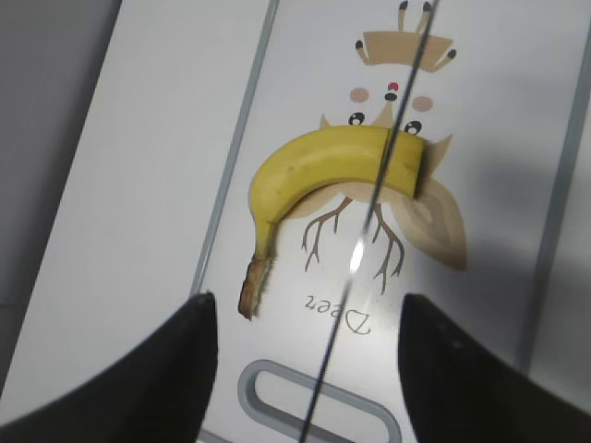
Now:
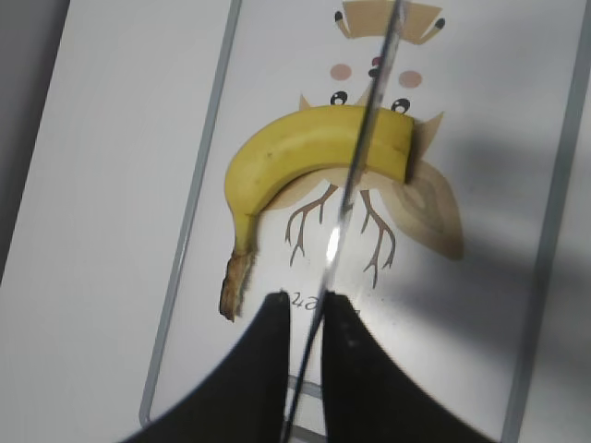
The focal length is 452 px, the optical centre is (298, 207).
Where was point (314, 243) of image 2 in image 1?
[328, 250]
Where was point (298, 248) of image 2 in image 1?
[313, 255]
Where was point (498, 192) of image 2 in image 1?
[500, 210]
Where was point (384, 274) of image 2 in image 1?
[392, 282]
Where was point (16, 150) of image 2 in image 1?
[57, 156]
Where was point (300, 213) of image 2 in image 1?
[316, 223]
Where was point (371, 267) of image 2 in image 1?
[380, 274]
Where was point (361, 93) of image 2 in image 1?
[377, 115]
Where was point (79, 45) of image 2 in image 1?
[121, 63]
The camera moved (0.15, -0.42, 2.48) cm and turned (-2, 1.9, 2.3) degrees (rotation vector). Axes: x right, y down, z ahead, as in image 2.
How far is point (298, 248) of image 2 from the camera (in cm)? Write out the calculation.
Match in image 1: (313, 255)
Lens distortion: small
With the camera's turn undone = (313, 255) rotated by (2, -1.9, -2.3) degrees = (300, 239)
Disparity in y = 239 - 248 = -9 px, too small to triangulate
Depth by eye ≈ 28.6 cm
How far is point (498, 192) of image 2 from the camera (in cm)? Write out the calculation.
Match in image 1: (500, 210)
Lens distortion: small
With the camera's turn undone = (500, 210) rotated by (2, -1.9, -2.3) degrees = (482, 187)
Disparity in x = 482 - 498 = -16 px
Pixels from centre = 482 - 298 = 184 px
Depth = (focal length · move right - pixels from centre · move ahead) / disparity = (452 · 0.15 - 184 · 2.48) / (-16) = (67.8 - 456.32) / (-16) = -388.52 / (-16) = 24.3 cm
